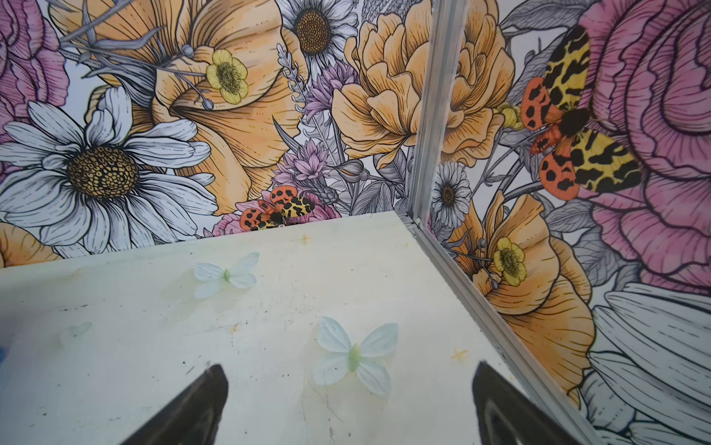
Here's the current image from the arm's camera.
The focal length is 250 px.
### Which is the more faraway one, the spot at pixel 644,74 or the spot at pixel 209,254? Format: JSON
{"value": "spot at pixel 209,254"}

### How far is the spot at pixel 282,361 from where the picture was taken in centimetres? Format: JSON
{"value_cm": 29}

### how about the spot at pixel 69,198, is it farther than 84 cm from the camera
Format: JSON
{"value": false}

### Taking 80 cm as the threshold, is the spot at pixel 280,39 beyond it from the camera? Format: JSON
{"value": false}

### Judging from the image, how far is the spot at pixel 568,89 from the spot at pixel 69,198 in centimetres? Format: JSON
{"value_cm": 71}

